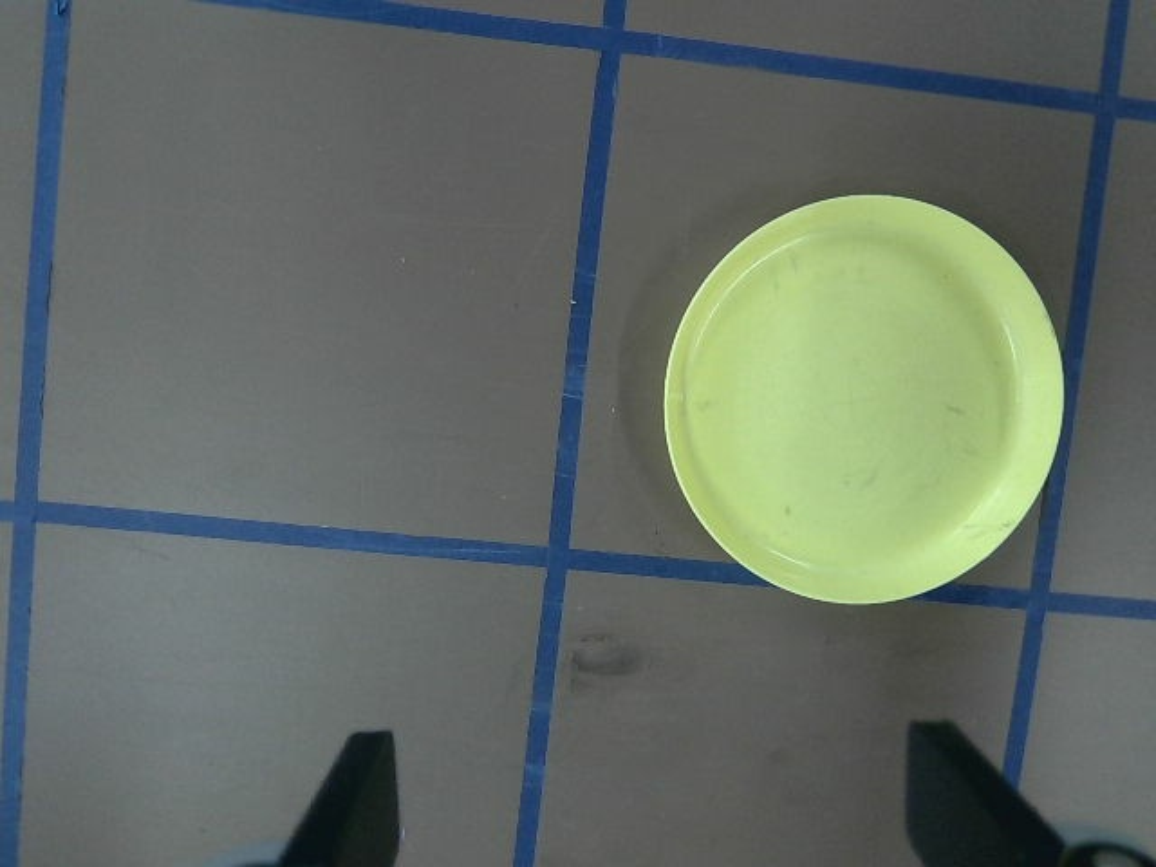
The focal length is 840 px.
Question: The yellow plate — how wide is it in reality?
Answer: 184 mm

